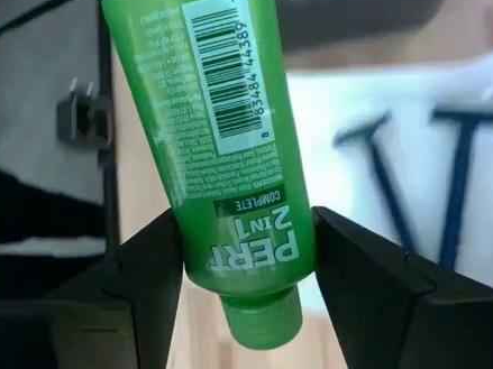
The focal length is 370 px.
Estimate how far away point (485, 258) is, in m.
0.222
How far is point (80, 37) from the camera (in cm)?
165.0
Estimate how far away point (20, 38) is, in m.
1.888
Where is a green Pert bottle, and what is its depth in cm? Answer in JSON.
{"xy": [190, 14], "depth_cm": 7.4}
